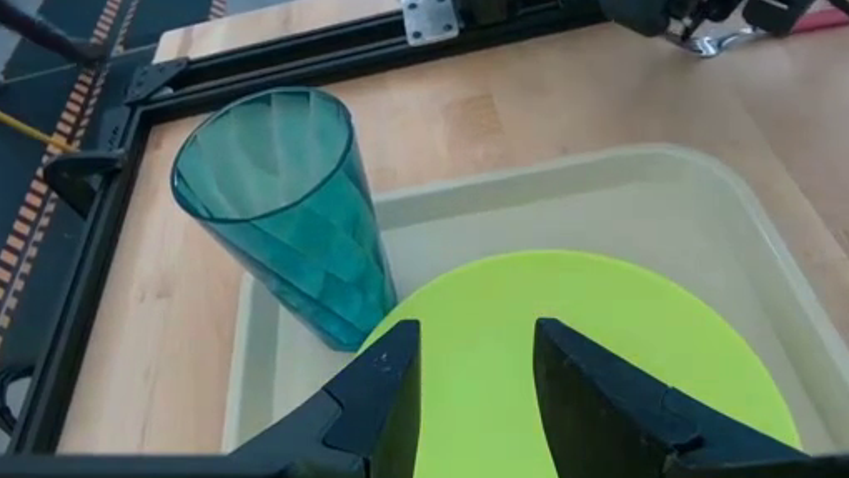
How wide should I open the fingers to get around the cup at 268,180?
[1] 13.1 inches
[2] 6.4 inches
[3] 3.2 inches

[3]

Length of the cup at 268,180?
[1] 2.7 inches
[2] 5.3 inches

[2]

